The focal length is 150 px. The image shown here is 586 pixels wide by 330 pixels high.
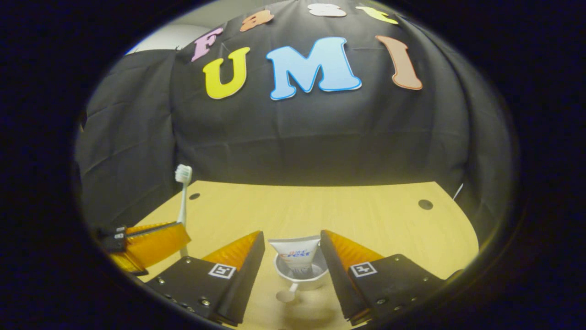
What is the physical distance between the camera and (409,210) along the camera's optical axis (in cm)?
29.1

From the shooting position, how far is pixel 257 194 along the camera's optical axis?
0.475 metres

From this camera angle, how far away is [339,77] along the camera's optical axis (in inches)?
16.31

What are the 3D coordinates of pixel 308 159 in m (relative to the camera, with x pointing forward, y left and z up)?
(0.569, -0.060, 0.040)

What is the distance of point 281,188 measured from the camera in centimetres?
50.2

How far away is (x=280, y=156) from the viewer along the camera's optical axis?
600 millimetres

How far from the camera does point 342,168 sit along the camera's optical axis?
0.541 m

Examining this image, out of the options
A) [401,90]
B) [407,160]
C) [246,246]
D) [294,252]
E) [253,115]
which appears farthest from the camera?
[253,115]

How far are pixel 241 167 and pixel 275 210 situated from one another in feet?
1.234

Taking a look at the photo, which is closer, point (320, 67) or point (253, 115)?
point (320, 67)

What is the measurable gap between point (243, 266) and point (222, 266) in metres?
0.015

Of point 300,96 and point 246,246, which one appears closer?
point 246,246

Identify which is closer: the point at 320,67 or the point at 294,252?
the point at 294,252

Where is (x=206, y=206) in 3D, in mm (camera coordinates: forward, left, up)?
(411, 286, -142)

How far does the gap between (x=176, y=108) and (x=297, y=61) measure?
83.3 cm

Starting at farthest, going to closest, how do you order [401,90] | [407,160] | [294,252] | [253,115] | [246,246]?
1. [253,115]
2. [407,160]
3. [401,90]
4. [294,252]
5. [246,246]

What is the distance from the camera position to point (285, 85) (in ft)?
1.626

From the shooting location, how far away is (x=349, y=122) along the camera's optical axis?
1.548ft

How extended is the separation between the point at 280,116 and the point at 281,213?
407mm

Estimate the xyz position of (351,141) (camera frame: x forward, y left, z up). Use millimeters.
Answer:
(495, -209, 113)

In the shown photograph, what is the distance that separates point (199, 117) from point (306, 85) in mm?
593

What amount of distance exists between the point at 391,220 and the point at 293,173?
1.390 ft

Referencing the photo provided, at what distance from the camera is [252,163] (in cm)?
65.1
